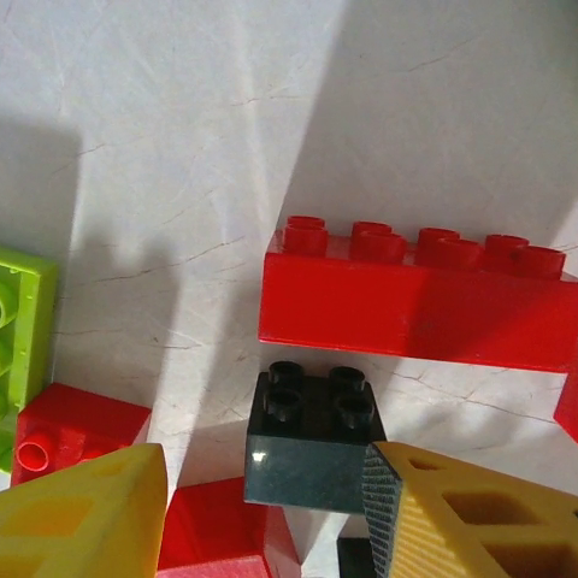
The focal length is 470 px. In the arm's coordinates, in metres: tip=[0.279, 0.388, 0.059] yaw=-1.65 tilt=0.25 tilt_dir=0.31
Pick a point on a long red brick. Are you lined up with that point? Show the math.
Long red brick: at (420, 301)
Spot straight below the gripper: (270, 435)
Error right in the image ≈ 0.031 m
Error up in the image ≈ 0.033 m
Image right, in the arm's axes = (cos(yaw), sin(yaw)) = (cos(-1.65), sin(-1.65)) = (-0.079, -0.997)
Image up, in the arm's axes = (-sin(yaw), cos(yaw)) = (0.997, -0.079)
Move = error right × image right + error up × image up = 0.031 × (-0.079, -0.997) + 0.033 × (0.997, -0.079) = (0.030, -0.034) m
Target = tip + move = (0.279, 0.388) + (0.030, -0.034) = (0.309, 0.354) m
Distance to move = √(0.030² + (-0.034)²) = 0.045 m
Lined up (within 0.02 m)? 0.045 ≥ 0.02, so no
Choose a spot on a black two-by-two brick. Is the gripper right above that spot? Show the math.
Black two-by-two brick: at (314, 440)
Spot straight below the gripper: (270, 435)
Error right in the image ≈ 0.010 m
Error up in the image ≈ 0.000 m
Image right, in the arm's axes = (cos(yaw), sin(yaw)) = (cos(-1.65), sin(-1.65)) = (-0.079, -0.997)
Image up, in the arm's axes = (-sin(yaw), cos(yaw)) = (0.997, -0.079)
Move = error right × image right + error up × image up = 0.010 × (-0.079, -0.997) + 0.000 × (0.997, -0.079) = (-0.001, -0.010) m
Target = tip + move = (0.279, 0.388) + (-0.001, -0.010) = (0.278, 0.378) m
Distance to move = √((-0.001)² + (-0.010)²) = 0.010 m
Lined up (within 0.02 m)? 0.010 < 0.02, so yes
